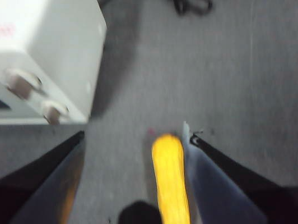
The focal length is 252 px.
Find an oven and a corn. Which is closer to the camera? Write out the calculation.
Oven: pixel (14, 27), depth ≈ 25.1 cm
Corn: pixel (170, 177), depth ≈ 31.2 cm
Depths: 25.1 < 31.2
Closer to the camera: oven
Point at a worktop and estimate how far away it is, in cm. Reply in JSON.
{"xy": [233, 83], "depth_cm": 40.5}
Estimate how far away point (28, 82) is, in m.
0.28
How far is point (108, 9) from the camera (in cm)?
54.8
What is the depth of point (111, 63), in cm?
46.9
